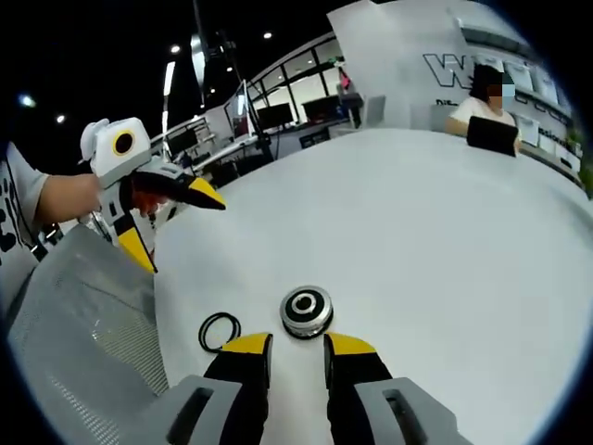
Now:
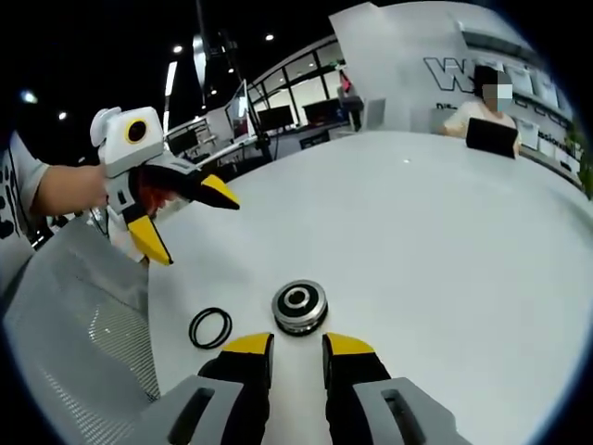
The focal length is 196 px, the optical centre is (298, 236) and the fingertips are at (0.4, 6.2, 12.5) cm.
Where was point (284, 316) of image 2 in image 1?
[292, 321]
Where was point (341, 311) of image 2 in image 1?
[345, 314]
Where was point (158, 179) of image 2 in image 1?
[150, 184]
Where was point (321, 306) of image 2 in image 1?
[327, 311]
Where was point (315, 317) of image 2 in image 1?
[321, 321]
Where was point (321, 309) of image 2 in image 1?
[327, 314]
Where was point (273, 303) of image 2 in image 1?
[281, 309]
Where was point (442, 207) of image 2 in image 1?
[443, 208]
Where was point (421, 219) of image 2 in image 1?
[422, 221]
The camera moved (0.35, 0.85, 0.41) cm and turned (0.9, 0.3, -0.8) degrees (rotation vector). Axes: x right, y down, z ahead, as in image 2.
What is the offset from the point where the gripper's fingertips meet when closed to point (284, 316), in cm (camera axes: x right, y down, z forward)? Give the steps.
Same point in image 1: (292, 321)
Lens distortion: small
With the camera's turn undone = (292, 321) rotated by (-0.9, -0.3, 0.8) degrees = (290, 325)
Shift in y = 325 - 316 = 9 px, too small to triangulate
Estimated depth ≈ 13.2 cm
Right of the camera ≈ -1.0 cm
Down from the camera ≈ 5.8 cm
From the fingertips = (right, down, depth) - fingertips = (-1.0, 5.8, 13.2) - (0.4, 6.2, 12.5) = (-1.4, -0.4, 0.7) cm
Would the fingertips close on that exact spot? maybe
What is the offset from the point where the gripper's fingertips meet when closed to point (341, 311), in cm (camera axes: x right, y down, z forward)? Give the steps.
Same point in image 1: (345, 314)
Lens distortion: small
With the camera's turn undone = (345, 314) rotated by (-0.9, -0.3, 0.8) degrees = (343, 318)
Shift in y = 318 - 311 = 7 px, too small to triangulate
Estimated depth ≈ 14.4 cm
Right of the camera ≈ 3.4 cm
Down from the camera ≈ 5.9 cm
From the fingertips = (right, down, depth) - fingertips = (3.4, 5.9, 14.4) - (0.4, 6.2, 12.5) = (3.0, -0.3, 1.9) cm
Would the fingertips close on that exact spot? no
